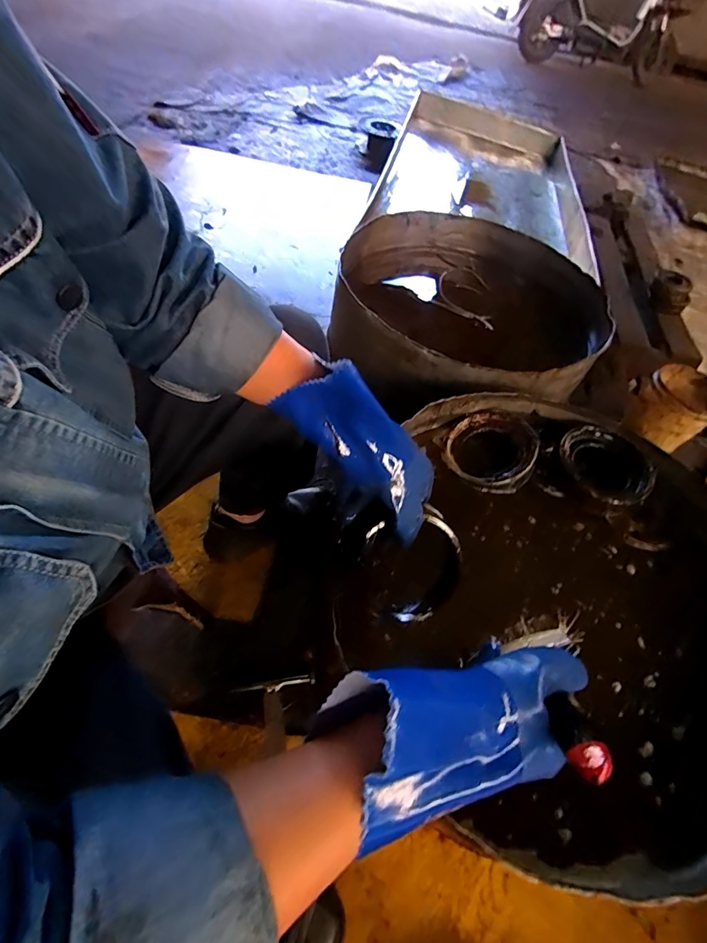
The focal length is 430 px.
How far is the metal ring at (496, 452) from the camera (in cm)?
64.6
